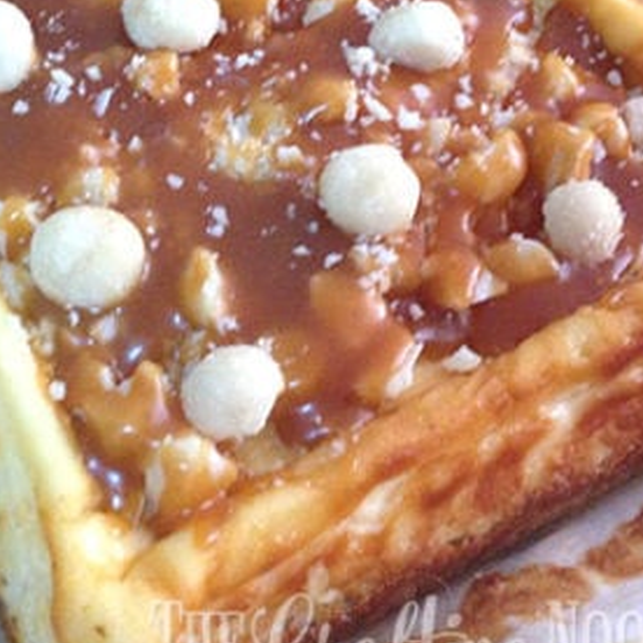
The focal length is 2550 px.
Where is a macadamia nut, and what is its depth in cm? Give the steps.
Position in the image: (87, 257)
Edges: (29, 257), (143, 257)
Size in the image = 143 − 29 = 114 px
Physical size ≈ 2.0 cm
Distance from the camera = focal length × physical size / size in the image = 2550 × 2.0 / 114 = 44.7 cm
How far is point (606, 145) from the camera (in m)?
0.480
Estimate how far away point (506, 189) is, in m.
0.469
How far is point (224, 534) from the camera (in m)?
0.427
